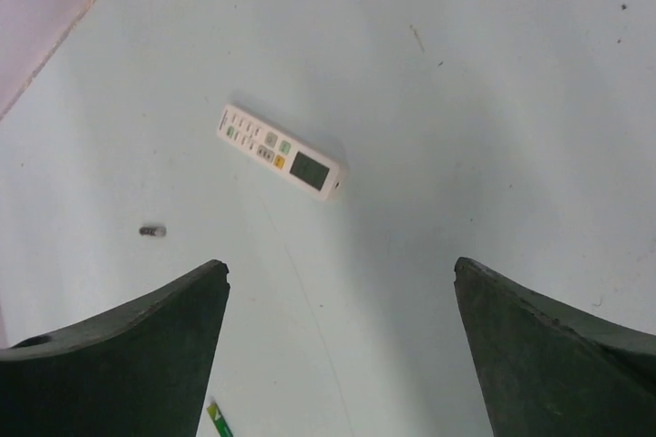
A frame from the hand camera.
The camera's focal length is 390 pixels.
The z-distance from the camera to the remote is thirteen inches.
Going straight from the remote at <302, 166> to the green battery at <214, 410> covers twelve inches.
